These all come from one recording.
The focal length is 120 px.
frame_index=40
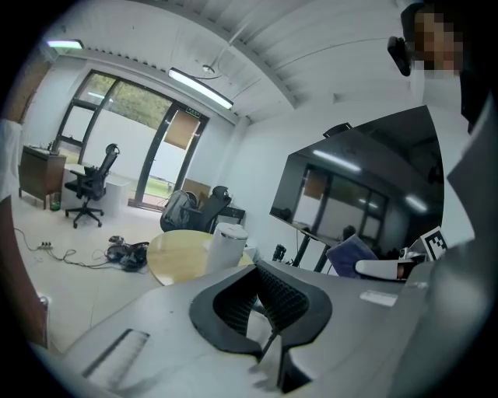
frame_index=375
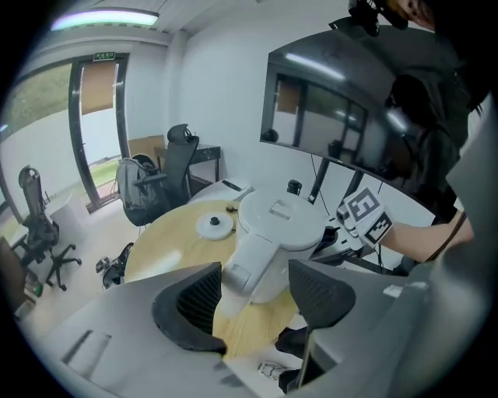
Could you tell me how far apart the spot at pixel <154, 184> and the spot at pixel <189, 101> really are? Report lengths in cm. 145 cm
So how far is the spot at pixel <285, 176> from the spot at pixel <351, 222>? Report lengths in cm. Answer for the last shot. 98 cm
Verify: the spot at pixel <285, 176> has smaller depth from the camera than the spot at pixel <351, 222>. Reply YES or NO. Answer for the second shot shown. NO
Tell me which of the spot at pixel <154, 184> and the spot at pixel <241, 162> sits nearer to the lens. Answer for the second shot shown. The spot at pixel <154, 184>
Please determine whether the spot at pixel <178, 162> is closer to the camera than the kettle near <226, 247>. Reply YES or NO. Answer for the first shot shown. NO
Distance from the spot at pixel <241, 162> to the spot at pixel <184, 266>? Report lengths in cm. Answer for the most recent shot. 120 cm
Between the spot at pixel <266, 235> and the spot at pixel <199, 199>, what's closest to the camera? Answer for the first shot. The spot at pixel <266, 235>
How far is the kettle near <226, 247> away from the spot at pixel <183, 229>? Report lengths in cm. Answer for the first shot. 102 cm
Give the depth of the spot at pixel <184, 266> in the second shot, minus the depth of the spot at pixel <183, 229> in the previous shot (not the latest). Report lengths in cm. -87 cm
